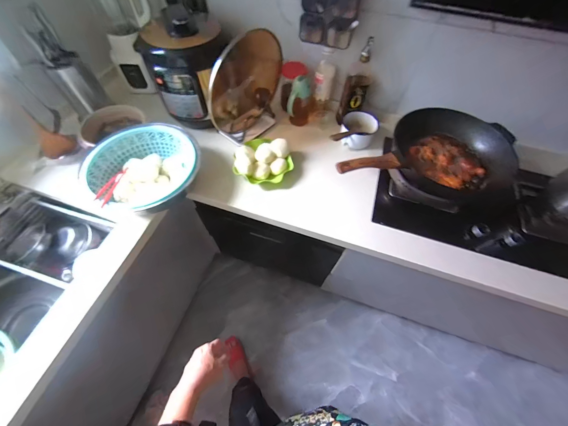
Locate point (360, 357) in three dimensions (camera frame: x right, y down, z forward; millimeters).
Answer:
(419, 787, 1310)

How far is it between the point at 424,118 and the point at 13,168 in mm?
1379

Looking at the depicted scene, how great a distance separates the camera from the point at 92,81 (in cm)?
87.8

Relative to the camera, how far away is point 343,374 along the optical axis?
1.272 meters

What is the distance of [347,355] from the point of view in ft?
4.306

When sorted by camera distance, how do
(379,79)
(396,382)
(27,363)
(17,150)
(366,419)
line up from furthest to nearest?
(396,382) → (366,419) → (379,79) → (17,150) → (27,363)

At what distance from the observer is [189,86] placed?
2.633 feet

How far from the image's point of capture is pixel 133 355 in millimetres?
1037

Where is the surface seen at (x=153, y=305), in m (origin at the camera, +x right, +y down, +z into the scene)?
(-0.642, 0.456, 1.184)

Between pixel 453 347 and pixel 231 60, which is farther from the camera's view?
pixel 453 347

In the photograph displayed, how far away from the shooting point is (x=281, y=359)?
4.257 ft

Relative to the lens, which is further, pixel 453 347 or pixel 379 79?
pixel 453 347

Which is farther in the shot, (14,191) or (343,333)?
(343,333)

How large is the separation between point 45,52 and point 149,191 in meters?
0.587

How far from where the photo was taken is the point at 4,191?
79.3 cm

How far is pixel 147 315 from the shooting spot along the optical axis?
3.778 ft

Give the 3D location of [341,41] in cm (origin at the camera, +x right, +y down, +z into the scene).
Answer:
(18.7, -55.3, 77.5)

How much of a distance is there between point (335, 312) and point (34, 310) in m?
1.335

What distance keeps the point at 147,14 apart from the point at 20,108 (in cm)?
55.3

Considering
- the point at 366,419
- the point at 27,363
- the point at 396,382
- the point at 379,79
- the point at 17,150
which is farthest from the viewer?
the point at 396,382

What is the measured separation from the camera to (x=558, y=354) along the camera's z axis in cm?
120.0

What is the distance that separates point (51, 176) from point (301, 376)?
1.403 metres

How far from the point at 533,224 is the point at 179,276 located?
153.3 cm
